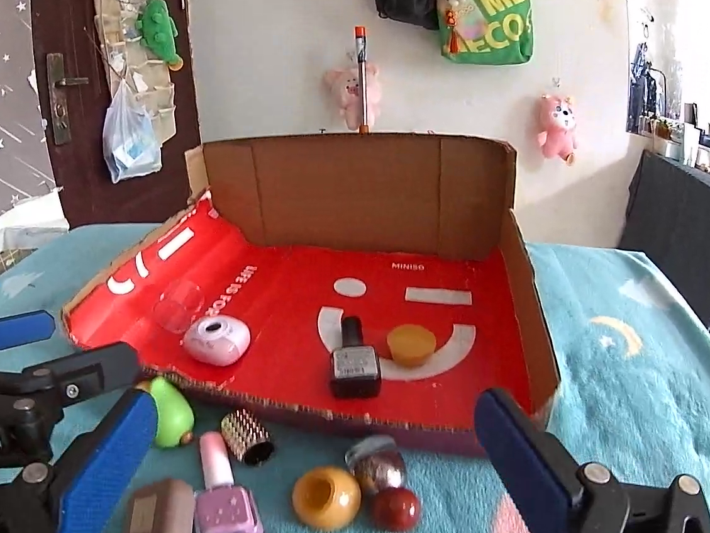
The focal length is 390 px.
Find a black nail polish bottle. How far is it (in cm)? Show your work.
Location: (355, 360)
Endpoints: (331, 357), (378, 357)
Size in pixels = 378 - 331 = 47 px
Actual size ≈ 3.3 cm
Depth = focal length · actual size / size in pixels = 390 · 3.3 / 47 = 27.4 cm
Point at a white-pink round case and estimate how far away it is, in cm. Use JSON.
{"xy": [217, 340], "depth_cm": 28.7}
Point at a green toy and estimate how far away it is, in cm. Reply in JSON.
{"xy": [172, 414], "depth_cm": 22.2}
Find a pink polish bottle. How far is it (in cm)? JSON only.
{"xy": [226, 505], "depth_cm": 17.6}
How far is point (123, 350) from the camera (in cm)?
14.6
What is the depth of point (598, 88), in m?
1.014
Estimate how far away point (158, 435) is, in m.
0.218
